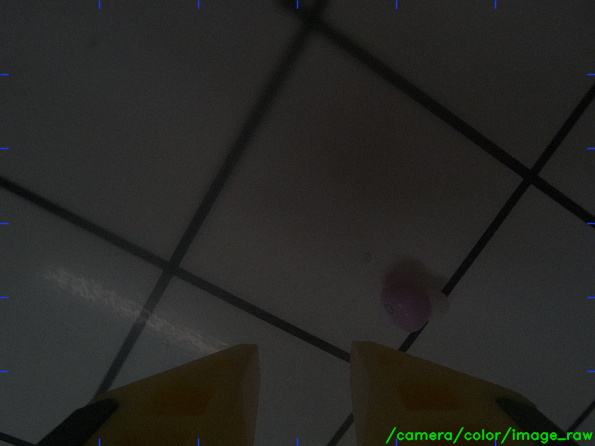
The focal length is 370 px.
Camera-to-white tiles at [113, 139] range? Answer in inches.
4.9 in

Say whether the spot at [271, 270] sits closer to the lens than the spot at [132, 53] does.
No

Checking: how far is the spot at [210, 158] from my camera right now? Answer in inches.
5.1 in

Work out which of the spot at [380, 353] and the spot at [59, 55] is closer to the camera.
The spot at [380, 353]

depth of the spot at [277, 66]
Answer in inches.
4.8 in

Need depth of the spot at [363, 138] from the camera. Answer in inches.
5.1 in

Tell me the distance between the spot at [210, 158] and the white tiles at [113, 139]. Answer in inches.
1.3 in

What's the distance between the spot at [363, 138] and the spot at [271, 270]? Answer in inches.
2.3 in

